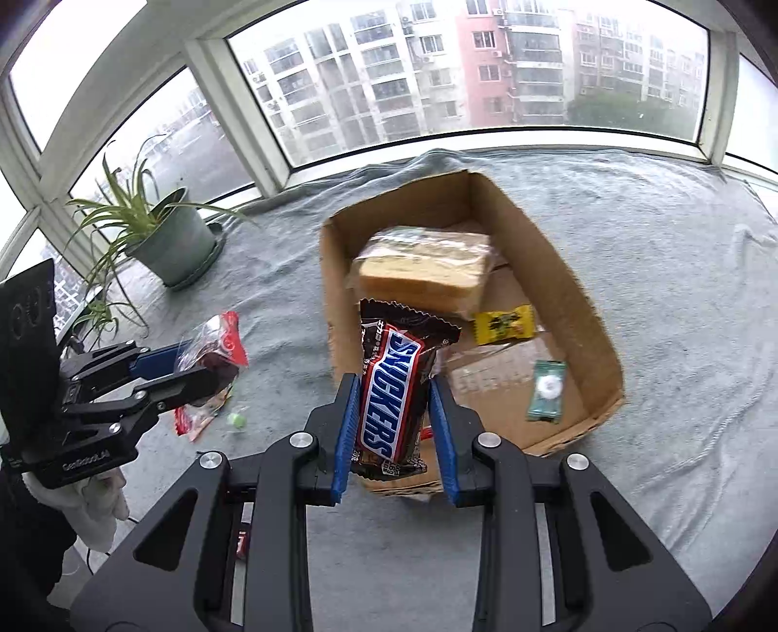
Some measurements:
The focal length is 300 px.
1. closer to camera: the small green candy at (237, 419) or the green-wrapped candy at (546, 391)? Format: JSON
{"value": "green-wrapped candy"}
2. Need to know the nearer one: the potted plant or the yellow candy at (503, 323). Format: JSON
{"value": "yellow candy"}
3. For this image, determine the depth of the wrapped sandwich. Measure in centimetres. Round it. Format: JSON
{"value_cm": 22}
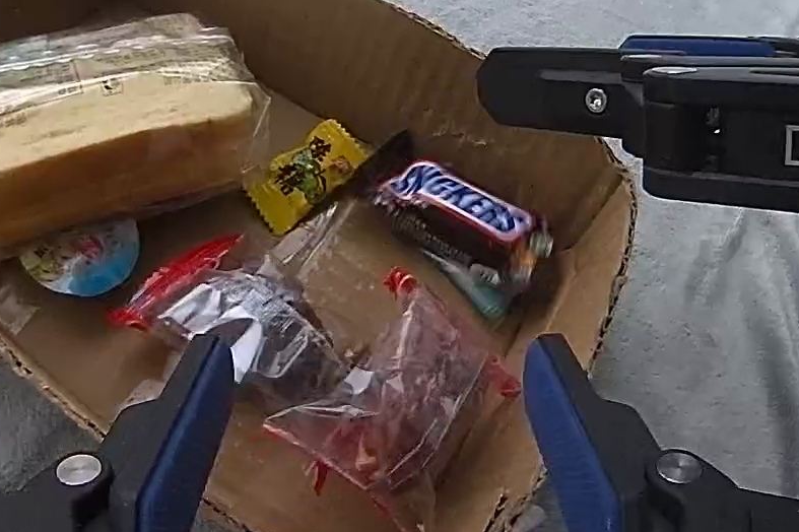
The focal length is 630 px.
4. closer to camera: the round jelly cup or the cardboard box? Format: JSON
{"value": "round jelly cup"}
5. Need to know the nearer one: the yellow candy or the wrapped bread loaf. Format: JSON
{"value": "wrapped bread loaf"}
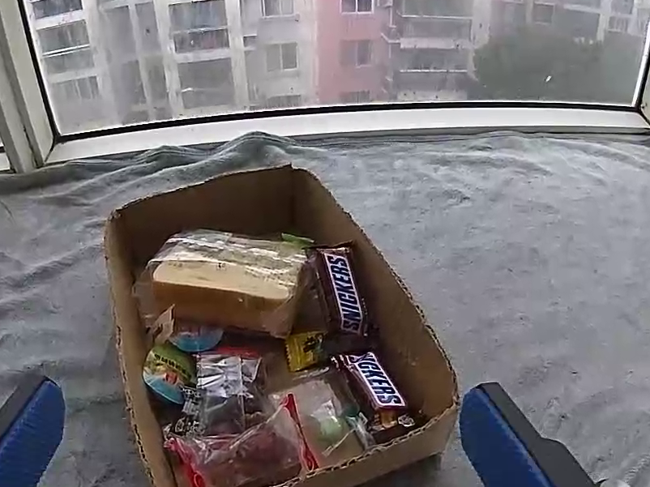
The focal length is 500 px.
6. closer to camera: the snack-filled cardboard box or the wrapped bread loaf? Format: JSON
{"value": "snack-filled cardboard box"}
